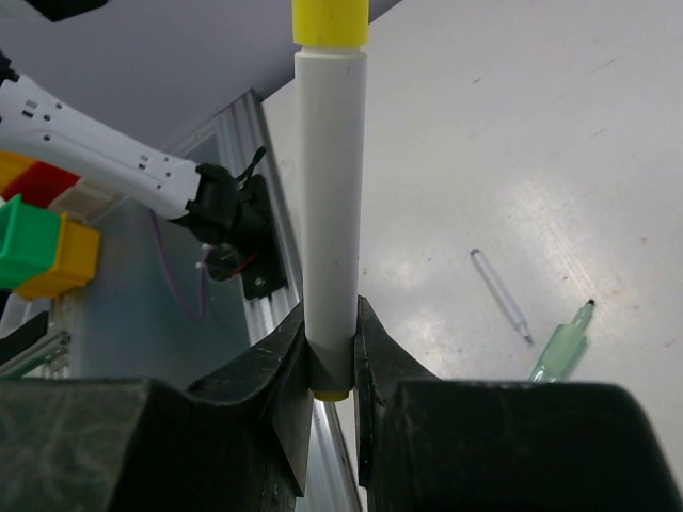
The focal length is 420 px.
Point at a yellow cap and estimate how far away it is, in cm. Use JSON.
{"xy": [323, 21], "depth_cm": 7.1}
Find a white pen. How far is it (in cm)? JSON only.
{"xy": [496, 288], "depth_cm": 43.5}
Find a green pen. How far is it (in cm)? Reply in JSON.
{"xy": [566, 347], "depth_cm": 38.0}
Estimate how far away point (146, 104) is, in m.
0.729
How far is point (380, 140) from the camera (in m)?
0.579
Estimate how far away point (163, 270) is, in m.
0.715
